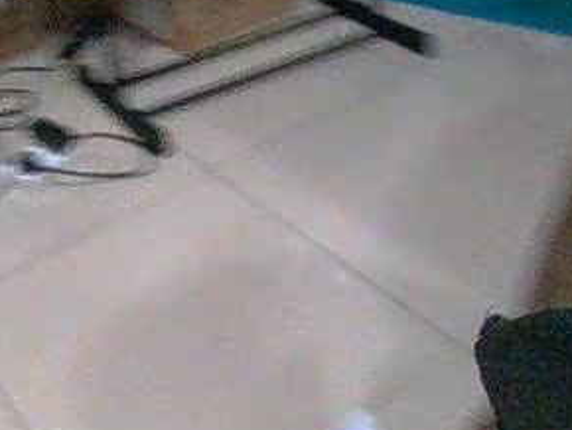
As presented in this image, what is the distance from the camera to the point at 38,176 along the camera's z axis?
1395mm

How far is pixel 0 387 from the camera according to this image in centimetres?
104.5

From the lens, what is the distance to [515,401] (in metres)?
0.10

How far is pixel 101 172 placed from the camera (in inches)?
55.60
